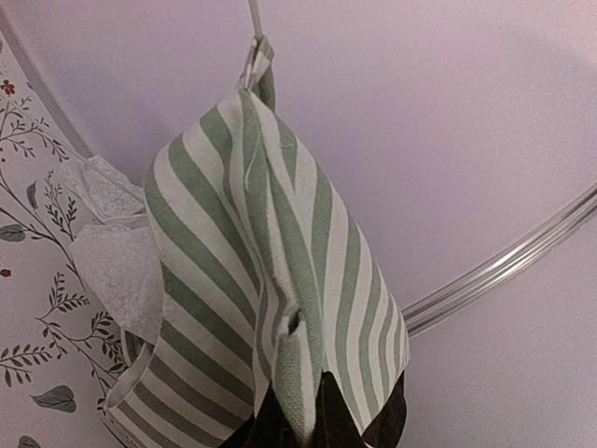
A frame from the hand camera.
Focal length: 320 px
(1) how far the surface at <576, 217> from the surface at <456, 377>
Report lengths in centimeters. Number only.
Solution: 32.3
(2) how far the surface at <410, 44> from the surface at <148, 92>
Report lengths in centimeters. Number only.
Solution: 27.8
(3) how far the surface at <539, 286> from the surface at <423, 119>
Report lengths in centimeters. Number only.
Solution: 29.7
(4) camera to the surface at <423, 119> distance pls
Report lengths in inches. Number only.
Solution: 12.7
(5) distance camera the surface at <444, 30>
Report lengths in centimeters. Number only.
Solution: 27.8
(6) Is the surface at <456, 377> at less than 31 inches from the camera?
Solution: Yes.
